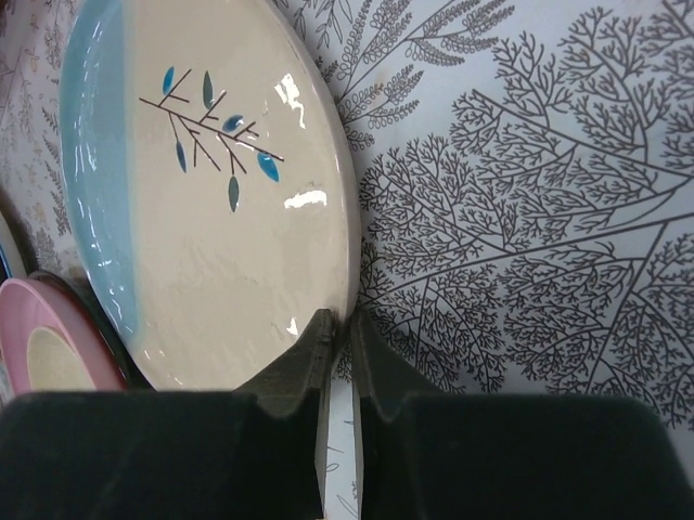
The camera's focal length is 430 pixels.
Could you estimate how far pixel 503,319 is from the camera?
about 120mm
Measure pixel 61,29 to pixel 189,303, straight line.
about 174mm
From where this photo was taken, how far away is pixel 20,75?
about 286mm
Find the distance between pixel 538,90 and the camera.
about 101mm
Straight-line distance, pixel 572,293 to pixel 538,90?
about 51mm
